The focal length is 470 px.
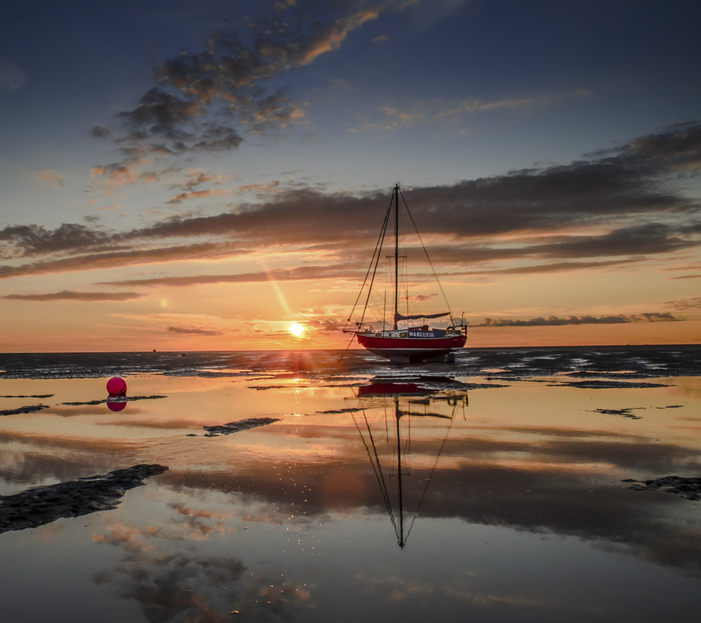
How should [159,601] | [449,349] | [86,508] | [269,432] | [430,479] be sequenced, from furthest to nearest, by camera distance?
[449,349]
[269,432]
[430,479]
[86,508]
[159,601]

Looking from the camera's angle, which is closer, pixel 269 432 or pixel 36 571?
pixel 36 571

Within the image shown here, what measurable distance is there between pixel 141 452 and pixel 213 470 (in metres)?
3.36

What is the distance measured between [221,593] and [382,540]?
2.52 metres

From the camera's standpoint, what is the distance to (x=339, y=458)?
478 inches

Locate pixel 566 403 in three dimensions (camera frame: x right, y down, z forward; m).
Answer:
(10.06, 4.29, 21.64)

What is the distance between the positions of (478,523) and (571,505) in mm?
2060

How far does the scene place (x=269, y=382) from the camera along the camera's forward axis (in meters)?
36.6

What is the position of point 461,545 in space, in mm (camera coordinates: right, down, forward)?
(1639, 3453, 6855)

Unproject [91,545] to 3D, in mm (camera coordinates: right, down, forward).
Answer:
(-3899, 3526, 7000)

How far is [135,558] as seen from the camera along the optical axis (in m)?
6.59

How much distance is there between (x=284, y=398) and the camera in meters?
25.3

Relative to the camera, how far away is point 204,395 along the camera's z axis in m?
27.9

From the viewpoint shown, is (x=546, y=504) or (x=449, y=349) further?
(x=449, y=349)

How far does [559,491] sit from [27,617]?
8.82m

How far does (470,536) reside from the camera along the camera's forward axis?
716 centimetres

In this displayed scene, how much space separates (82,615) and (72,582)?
0.85 meters

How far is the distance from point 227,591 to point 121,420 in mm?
15258

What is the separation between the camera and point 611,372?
136 feet

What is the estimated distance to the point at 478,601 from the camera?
543cm

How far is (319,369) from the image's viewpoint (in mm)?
55781

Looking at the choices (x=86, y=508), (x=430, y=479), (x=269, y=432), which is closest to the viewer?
(x=86, y=508)

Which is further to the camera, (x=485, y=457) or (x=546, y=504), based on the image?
(x=485, y=457)
